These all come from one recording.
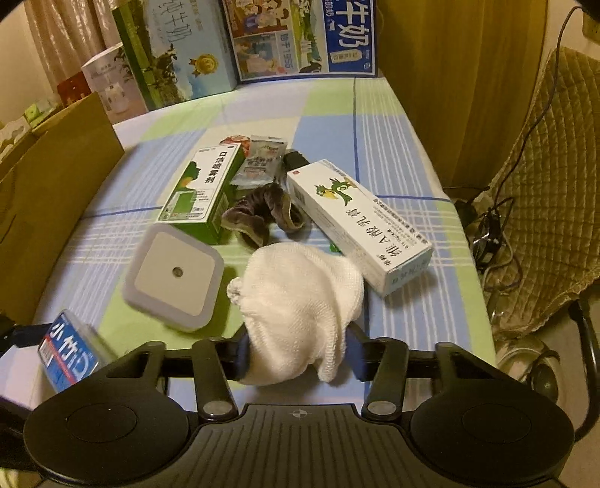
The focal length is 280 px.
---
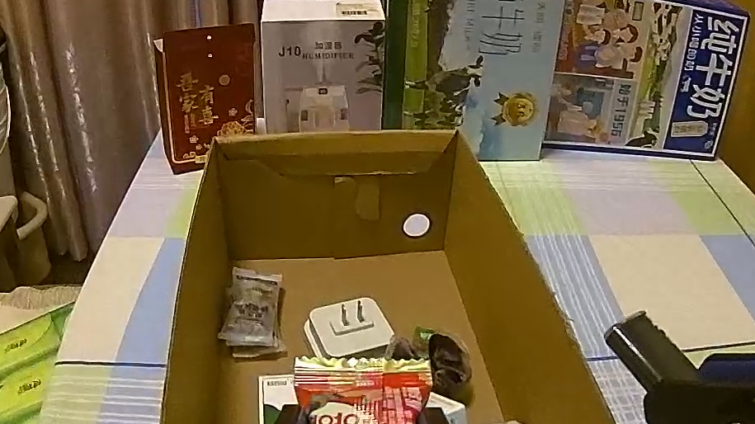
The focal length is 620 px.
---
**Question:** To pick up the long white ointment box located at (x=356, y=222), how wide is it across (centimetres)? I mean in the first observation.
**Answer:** 4.5

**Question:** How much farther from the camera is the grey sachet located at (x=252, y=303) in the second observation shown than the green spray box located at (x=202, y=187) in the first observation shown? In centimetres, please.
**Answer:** 24.9

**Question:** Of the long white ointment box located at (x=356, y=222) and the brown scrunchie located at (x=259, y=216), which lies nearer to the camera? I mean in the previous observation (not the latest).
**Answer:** long white ointment box

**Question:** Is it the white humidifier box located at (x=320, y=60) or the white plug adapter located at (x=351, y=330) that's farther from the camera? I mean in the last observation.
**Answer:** white humidifier box

